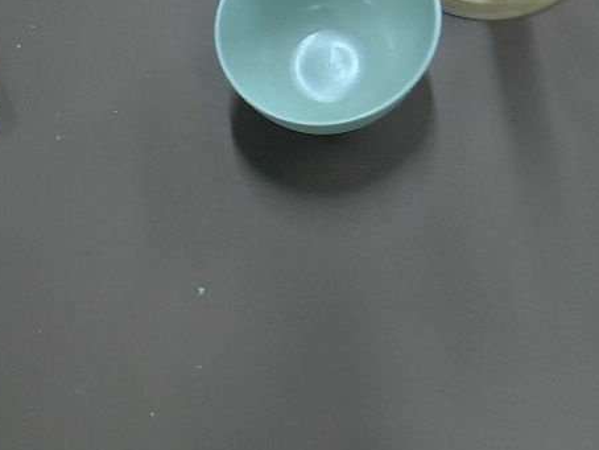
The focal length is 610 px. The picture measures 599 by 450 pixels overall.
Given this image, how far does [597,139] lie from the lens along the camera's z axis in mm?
395

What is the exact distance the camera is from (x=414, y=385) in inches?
14.58

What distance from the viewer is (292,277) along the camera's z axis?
0.393m

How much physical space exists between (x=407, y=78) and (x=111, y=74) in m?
0.212

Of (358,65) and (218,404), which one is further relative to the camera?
(358,65)

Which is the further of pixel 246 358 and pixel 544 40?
pixel 544 40

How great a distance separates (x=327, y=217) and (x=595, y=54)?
0.199m

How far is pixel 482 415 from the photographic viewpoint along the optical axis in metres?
0.363

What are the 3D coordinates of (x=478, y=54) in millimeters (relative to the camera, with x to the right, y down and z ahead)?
(117, -112, 416)

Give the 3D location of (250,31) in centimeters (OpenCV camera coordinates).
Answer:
(-3.2, -12.5, 39.7)

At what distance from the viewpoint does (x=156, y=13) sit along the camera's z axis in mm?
447

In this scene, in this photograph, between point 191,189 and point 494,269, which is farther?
point 191,189

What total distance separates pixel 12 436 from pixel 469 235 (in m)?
0.323

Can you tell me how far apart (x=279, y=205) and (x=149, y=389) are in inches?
5.78

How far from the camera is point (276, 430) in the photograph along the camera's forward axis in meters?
0.372

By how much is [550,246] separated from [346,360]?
142 millimetres

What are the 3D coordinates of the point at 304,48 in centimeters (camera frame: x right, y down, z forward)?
(0.3, -11.9, 41.8)

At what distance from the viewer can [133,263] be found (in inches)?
15.96

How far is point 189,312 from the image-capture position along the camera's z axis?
394mm

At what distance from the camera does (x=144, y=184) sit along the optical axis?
418 millimetres

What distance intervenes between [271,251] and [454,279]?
116 millimetres
